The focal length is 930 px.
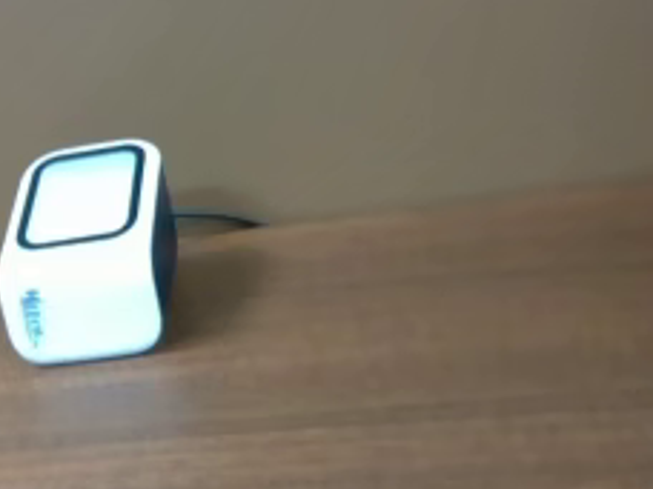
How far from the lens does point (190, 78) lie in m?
0.59

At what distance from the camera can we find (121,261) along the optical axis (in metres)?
0.49

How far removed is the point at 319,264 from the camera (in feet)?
1.87

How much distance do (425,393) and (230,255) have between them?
0.21m

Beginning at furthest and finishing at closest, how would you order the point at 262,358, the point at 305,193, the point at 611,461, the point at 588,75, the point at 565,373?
1. the point at 305,193
2. the point at 588,75
3. the point at 262,358
4. the point at 565,373
5. the point at 611,461

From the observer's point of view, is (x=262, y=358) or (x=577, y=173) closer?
(x=262, y=358)

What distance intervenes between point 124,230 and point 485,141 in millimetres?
240

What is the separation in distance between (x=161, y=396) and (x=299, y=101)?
0.22m

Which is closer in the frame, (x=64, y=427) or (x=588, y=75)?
(x=64, y=427)

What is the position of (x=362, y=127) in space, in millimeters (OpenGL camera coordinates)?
(22, 75, -600)

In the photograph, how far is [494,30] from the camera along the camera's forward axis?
0.57 meters

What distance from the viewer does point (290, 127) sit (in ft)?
1.98

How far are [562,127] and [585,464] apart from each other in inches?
10.83

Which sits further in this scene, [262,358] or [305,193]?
[305,193]

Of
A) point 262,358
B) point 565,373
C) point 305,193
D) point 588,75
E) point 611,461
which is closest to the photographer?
point 611,461

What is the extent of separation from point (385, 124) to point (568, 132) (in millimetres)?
114

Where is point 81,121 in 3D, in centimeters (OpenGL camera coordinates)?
(-16.3, 8.1, -60.8)

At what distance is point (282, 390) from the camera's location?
454 mm

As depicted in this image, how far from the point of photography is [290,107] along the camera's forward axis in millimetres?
597

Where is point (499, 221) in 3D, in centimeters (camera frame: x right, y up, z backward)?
(10.5, 1.4, -58.2)

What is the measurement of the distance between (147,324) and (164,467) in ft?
0.35

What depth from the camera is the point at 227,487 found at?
1.294ft

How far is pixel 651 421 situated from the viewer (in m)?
0.39
